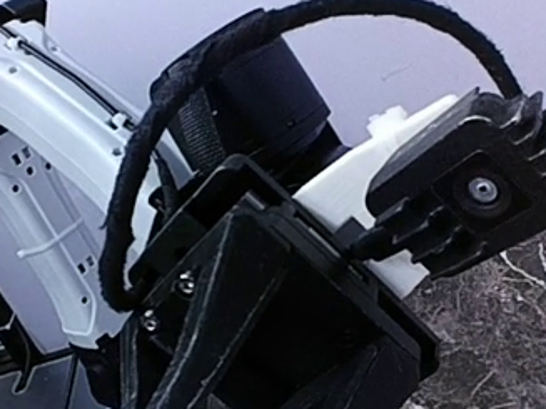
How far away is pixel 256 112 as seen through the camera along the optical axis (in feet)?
0.771

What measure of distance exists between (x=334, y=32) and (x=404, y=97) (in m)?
0.110

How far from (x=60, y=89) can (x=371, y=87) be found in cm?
39.9

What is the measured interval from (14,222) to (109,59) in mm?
259

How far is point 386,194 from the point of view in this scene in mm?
149

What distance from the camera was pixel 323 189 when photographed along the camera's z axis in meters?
0.187

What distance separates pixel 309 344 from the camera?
0.579ft

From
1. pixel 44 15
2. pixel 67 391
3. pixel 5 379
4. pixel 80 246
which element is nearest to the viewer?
pixel 44 15

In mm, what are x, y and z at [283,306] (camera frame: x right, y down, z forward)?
(3, 31, 174)

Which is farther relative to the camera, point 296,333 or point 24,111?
point 24,111

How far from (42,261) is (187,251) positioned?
29.5 centimetres

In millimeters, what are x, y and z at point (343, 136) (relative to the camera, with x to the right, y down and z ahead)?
(81, -80, 660)

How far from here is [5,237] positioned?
0.701 metres

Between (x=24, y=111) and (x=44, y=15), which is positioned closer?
(x=24, y=111)

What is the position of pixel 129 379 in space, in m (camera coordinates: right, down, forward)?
(-0.041, 0.050, 0.156)

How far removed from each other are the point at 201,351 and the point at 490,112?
88mm

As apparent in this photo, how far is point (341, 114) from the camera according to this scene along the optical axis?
65.1cm

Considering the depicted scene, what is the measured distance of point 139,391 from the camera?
0.145 meters

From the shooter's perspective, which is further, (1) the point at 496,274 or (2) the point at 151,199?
(1) the point at 496,274

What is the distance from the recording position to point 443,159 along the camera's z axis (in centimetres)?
13.4

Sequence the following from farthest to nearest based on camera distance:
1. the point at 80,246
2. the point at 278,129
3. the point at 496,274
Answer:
the point at 496,274 → the point at 80,246 → the point at 278,129

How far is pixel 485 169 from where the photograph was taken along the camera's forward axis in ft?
0.425

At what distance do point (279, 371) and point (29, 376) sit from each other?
2.227 feet
